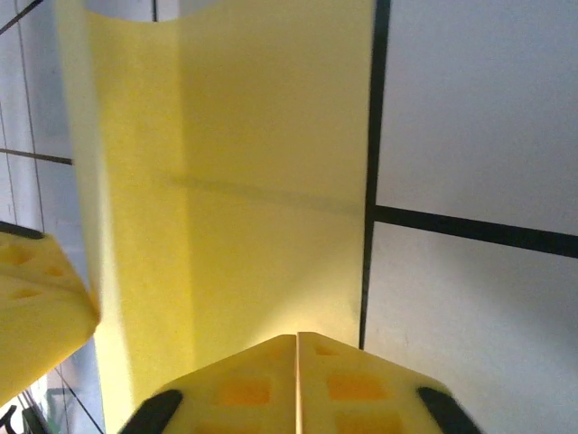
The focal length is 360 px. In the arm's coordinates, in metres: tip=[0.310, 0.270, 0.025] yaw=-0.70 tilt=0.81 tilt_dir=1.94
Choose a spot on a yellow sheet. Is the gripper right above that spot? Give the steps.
Yellow sheet: at (219, 127)
Going straight down, the gripper lands at: (328, 335)
Offset right in the image ~ -0.043 m
Offset up in the image ~ 0.064 m
Image right, in the arm's axes = (cos(yaw), sin(yaw)) = (cos(-0.70), sin(-0.70)) = (0.765, -0.644)
Image up, in the arm's axes = (-sin(yaw), cos(yaw)) = (0.644, 0.765)
Move = offset right * image right + offset up * image up = -0.043 * (0.765, -0.644) + 0.064 * (0.644, 0.765) = (0.008, 0.077) m
Target = tip + move = (0.310, 0.270) + (0.008, 0.077) = (0.318, 0.347) m
Distance to move = sqrt(0.008**2 + 0.077**2) = 0.077 m
Lined up (within 0.02 m)? 0.077 >= 0.02, so no
